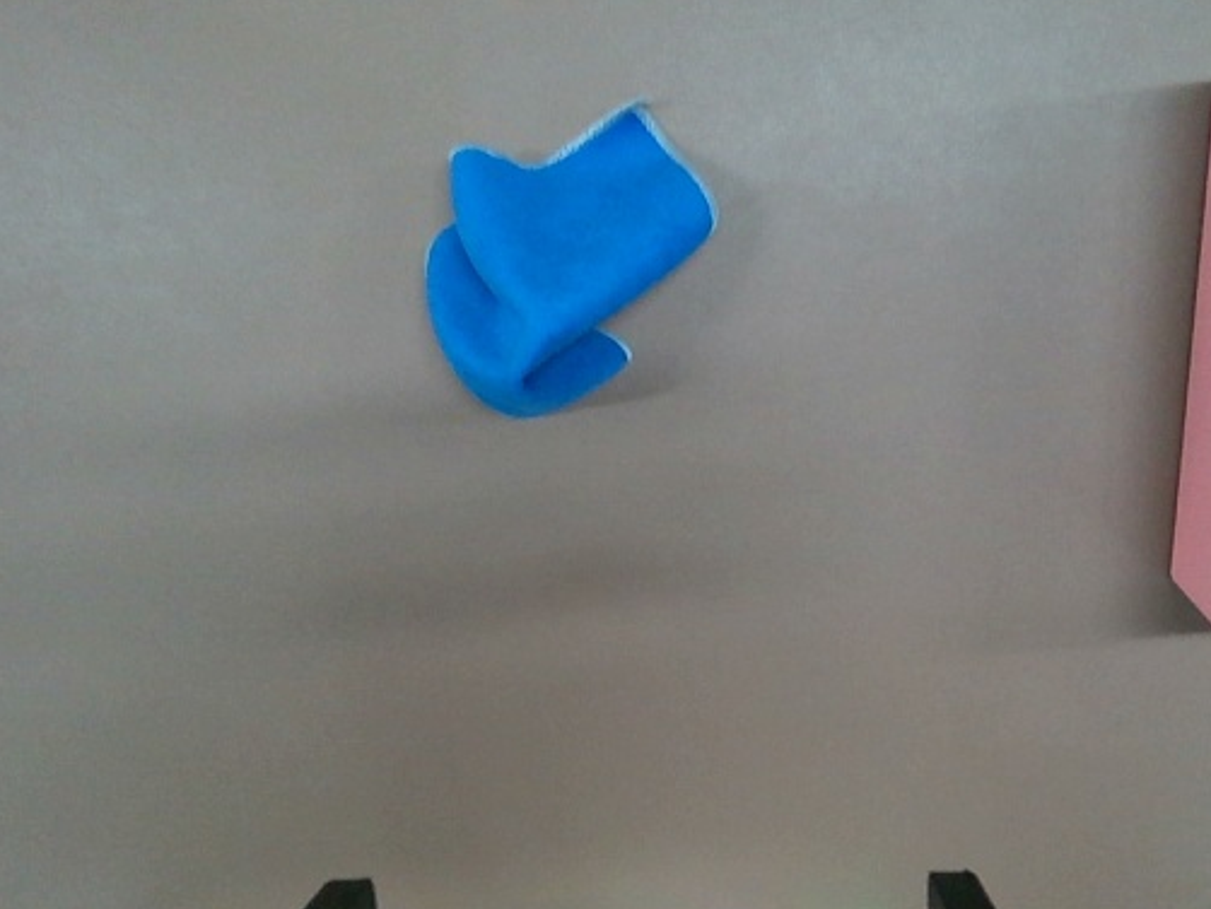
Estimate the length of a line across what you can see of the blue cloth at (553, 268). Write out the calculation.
Actual size ≈ 16.5 cm
Edges: (429, 299), (710, 230)
Apparent size = √((710 - 429)² + (299 - 230)²) = 289 px
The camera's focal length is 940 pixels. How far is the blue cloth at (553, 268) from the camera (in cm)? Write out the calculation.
Distance from the camera = focal length × actual size / apparent size = 940 × 16.5 / 289 = 53.7 cm
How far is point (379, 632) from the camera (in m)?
0.626
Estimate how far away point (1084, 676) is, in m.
0.630
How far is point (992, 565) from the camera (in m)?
0.605
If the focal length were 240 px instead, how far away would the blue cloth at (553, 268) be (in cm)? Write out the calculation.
Distance from the camera = focal length × actual size / apparent size = 240 × 16.5 / 289 = 13.7 cm
